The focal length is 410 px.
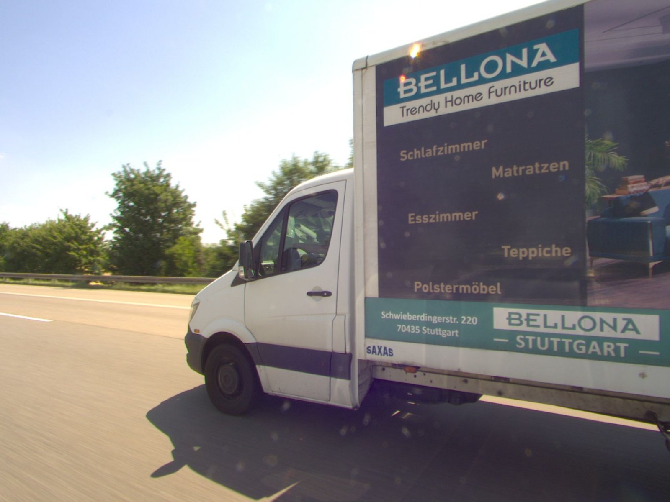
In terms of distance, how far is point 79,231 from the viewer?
33561 mm

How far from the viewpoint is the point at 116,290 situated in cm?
2245

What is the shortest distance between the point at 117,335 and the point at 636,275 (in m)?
8.96

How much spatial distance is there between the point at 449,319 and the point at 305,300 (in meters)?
1.27

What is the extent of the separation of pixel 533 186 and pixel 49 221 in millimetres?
44074

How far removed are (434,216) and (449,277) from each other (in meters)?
0.45

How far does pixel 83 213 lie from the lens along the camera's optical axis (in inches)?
1405

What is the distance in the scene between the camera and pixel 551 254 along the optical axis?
2413 millimetres

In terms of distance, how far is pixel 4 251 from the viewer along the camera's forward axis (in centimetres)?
4129

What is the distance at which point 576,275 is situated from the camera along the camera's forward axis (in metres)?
2.32

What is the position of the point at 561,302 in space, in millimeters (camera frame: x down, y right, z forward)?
(287, 1324, 2354)

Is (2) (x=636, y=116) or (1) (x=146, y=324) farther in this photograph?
(1) (x=146, y=324)

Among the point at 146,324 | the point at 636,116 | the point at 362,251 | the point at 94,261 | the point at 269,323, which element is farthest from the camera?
the point at 94,261

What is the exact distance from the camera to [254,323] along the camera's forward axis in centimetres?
391

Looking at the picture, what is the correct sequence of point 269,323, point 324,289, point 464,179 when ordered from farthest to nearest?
point 269,323, point 324,289, point 464,179

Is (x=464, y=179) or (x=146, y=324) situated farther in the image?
(x=146, y=324)

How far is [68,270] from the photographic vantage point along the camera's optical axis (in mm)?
33191

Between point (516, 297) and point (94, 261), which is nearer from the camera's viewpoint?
point (516, 297)

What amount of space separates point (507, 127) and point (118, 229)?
3018 cm

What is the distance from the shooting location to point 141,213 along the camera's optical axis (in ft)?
91.4

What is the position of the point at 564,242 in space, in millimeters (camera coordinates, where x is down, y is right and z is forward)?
(-51, 1345, 2366)

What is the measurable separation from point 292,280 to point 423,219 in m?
1.37

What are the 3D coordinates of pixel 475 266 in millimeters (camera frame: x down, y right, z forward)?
(97, 920, 2662)
